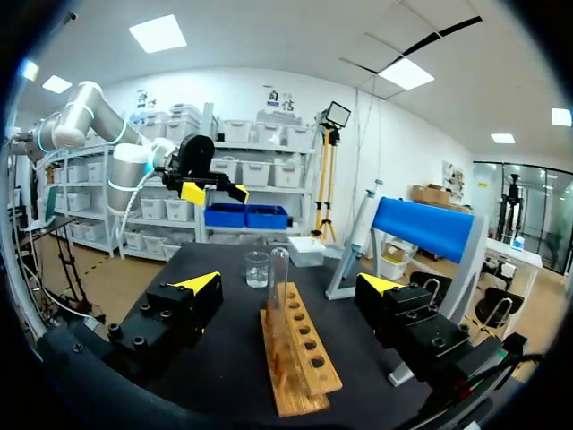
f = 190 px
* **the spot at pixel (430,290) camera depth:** 86.0 cm
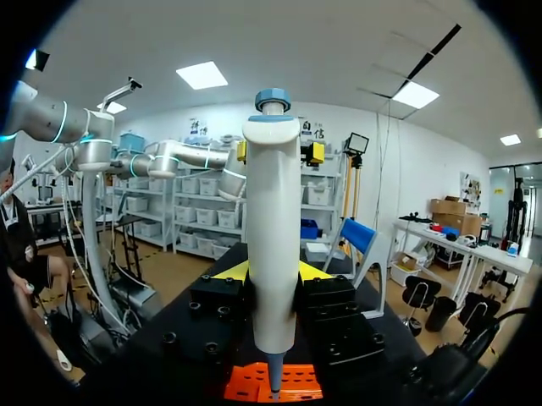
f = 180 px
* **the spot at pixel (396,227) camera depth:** 221.8 cm
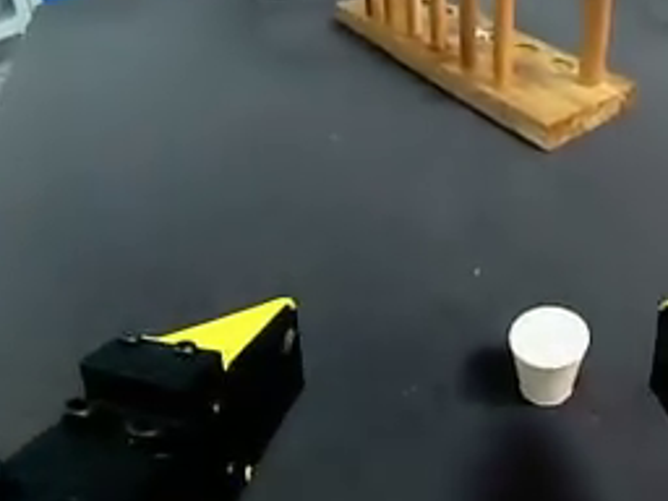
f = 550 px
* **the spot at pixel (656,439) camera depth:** 13.1 cm
